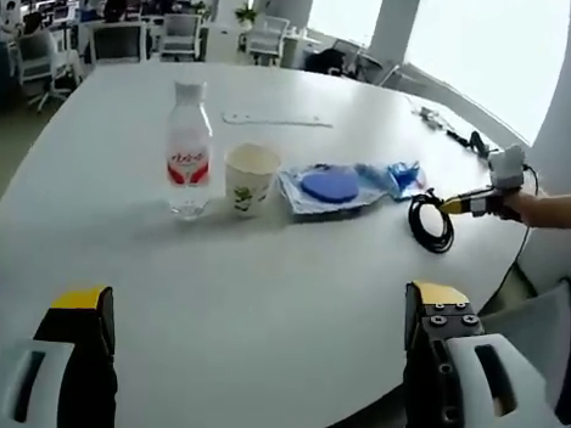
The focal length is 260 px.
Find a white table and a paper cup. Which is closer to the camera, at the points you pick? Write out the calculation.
White table: pixel (202, 281), depth ≈ 26.3 cm
Paper cup: pixel (251, 178), depth ≈ 30.3 cm
Comparison: 26.3 < 30.3
Closer: white table
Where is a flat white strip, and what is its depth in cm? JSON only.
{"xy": [275, 119], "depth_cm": 63.3}
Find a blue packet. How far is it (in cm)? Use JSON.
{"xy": [403, 176], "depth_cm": 46.3}
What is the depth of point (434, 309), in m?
0.072
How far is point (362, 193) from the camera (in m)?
0.419
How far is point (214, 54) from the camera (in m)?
2.918
